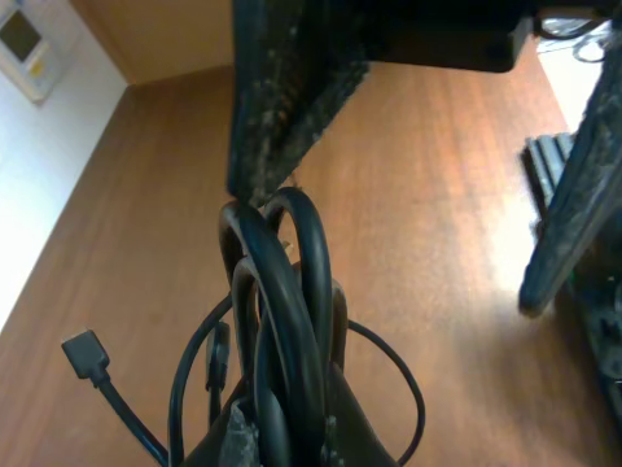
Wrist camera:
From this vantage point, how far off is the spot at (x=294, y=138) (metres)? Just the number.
0.131

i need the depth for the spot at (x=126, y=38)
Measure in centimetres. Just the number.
86.2

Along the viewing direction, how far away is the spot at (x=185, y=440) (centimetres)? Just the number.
44.4

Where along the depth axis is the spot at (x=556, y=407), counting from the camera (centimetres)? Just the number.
37.6

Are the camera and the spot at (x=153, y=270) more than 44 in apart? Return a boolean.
False

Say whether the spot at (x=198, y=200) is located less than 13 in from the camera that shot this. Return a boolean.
False

